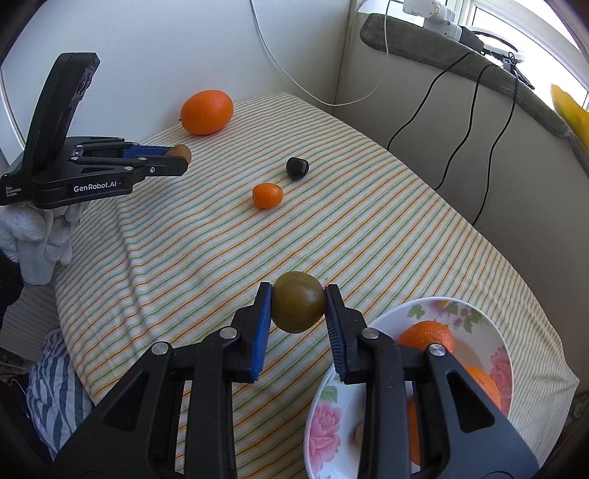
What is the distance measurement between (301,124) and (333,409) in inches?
12.80

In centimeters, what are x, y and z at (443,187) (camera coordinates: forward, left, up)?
(35.9, -28.0, 8.6)

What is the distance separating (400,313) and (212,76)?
1.277 feet

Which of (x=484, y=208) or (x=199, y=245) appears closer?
(x=199, y=245)

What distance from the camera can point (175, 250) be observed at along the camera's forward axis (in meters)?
0.178

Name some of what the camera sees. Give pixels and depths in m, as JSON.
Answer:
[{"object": "green-brown round fruit", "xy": [298, 306], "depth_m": 0.110}, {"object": "flowered plate", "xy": [475, 317], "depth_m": 0.127}]

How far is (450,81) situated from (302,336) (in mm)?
412

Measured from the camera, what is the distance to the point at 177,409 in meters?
0.052

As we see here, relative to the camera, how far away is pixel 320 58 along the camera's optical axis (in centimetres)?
36.7

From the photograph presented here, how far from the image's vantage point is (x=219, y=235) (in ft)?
0.625

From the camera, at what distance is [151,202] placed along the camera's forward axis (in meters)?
0.205

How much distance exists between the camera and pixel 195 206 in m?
0.207

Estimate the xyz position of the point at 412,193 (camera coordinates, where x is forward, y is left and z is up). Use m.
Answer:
(0.235, -0.134, 0.045)

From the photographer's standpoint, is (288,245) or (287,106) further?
(287,106)

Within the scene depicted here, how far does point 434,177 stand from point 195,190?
0.398 meters

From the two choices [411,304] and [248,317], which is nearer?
[248,317]

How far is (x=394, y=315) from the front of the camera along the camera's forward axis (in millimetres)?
128

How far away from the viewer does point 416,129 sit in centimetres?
34.2
